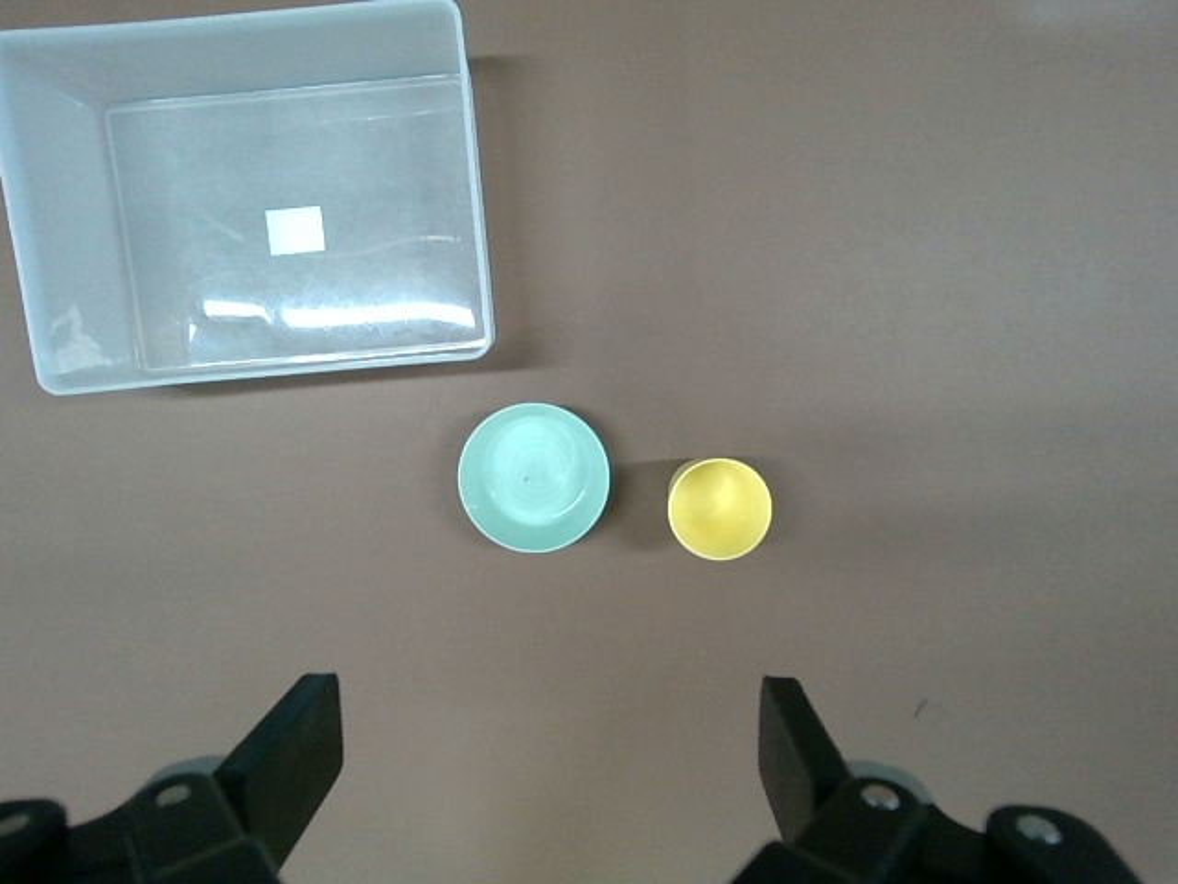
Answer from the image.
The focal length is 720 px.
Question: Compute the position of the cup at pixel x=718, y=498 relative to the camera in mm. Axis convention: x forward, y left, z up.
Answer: (580, -101, -39)

